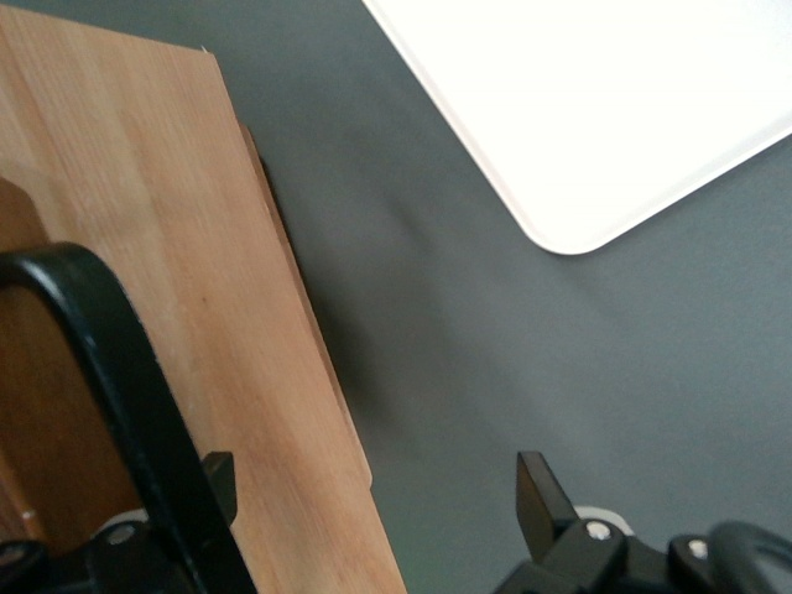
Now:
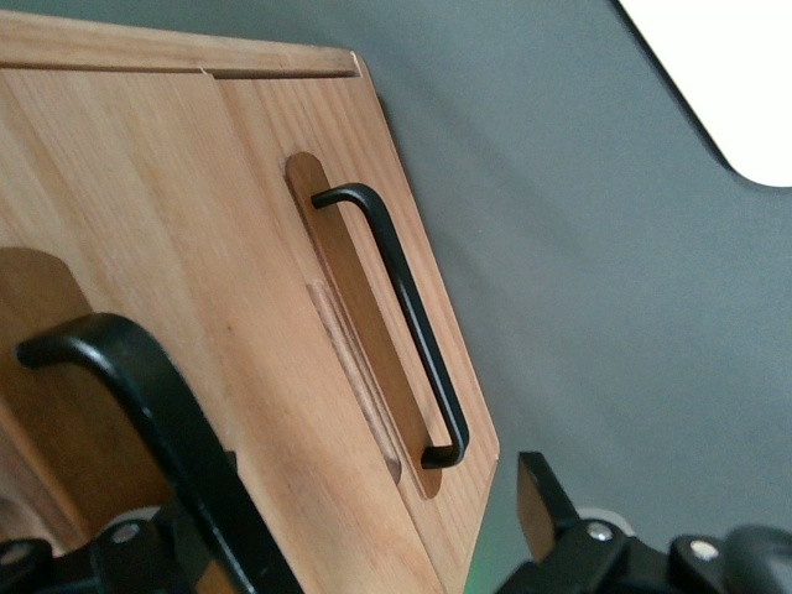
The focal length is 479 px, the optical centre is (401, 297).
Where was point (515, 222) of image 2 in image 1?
[368, 273]
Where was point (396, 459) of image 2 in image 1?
moved
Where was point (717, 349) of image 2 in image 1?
[539, 396]
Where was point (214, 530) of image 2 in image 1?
on the gripper
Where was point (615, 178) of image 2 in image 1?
[444, 239]
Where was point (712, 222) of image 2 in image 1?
[522, 281]
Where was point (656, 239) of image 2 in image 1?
[480, 294]
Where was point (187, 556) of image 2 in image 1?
on the gripper
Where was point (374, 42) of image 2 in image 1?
[252, 115]
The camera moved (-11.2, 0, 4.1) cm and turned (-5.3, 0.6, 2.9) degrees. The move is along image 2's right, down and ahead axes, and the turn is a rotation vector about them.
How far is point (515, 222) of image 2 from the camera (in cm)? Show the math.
Same point in image 1: (368, 273)
Lens distortion: small
Without the rotation = (368, 273) rotated by (5.3, -0.6, -2.9) degrees = (360, 230)
Shift in x = 360 − 515 = -155 px
Pixels from centre = 360 − 401 = -41 px
Depth = (focal length × move right − pixels from centre × move ahead) ÷ shift = (479 × (-11.2) − (-41) × 4.1) ÷ (-155) = (-5364.8 − (-168.1)) ÷ (-155) = -5196.7 ÷ (-155) = 33.5 cm
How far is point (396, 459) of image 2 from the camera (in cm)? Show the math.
Same point in image 1: it moved, so can't triangulate
Estimated depth ≈ 24.9 cm
